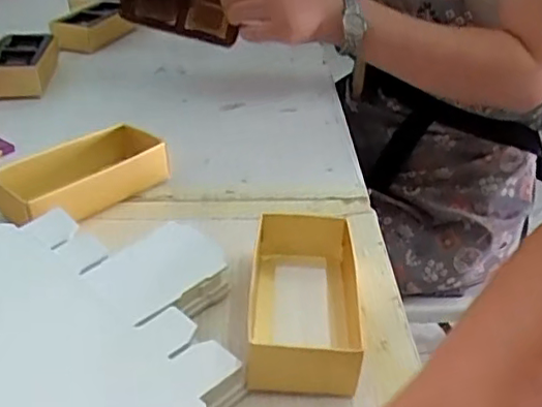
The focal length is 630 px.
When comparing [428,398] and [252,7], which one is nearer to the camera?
[428,398]

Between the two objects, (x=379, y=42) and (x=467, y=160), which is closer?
(x=379, y=42)

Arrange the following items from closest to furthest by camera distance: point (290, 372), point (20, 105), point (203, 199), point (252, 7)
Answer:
point (290, 372), point (203, 199), point (252, 7), point (20, 105)

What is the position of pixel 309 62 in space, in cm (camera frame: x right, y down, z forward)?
(4.5, -16.5, 74.2)

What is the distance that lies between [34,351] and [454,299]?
638 mm

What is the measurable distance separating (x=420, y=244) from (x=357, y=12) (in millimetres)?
333

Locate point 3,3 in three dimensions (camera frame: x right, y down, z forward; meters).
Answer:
(-0.431, -0.323, 1.020)

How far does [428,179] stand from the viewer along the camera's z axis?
0.816 meters

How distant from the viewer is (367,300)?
0.368 m

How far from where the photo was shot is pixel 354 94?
868 mm

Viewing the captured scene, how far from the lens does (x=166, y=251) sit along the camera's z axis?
0.370m

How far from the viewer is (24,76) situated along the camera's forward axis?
0.608 metres

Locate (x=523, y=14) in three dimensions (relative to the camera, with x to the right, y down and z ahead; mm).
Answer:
(246, -183, 619)

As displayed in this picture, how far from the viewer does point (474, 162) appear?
807 millimetres

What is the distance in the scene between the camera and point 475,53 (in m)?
0.625

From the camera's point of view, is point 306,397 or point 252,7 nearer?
point 306,397

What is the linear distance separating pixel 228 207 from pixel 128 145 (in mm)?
105

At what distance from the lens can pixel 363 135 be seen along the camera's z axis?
0.842 m

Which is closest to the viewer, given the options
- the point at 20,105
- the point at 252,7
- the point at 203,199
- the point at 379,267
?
the point at 379,267

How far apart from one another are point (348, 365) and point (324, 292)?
0.310ft

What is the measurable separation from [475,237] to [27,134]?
54.4cm

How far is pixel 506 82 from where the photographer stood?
64.2 cm

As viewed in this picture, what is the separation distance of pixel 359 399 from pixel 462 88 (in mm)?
413
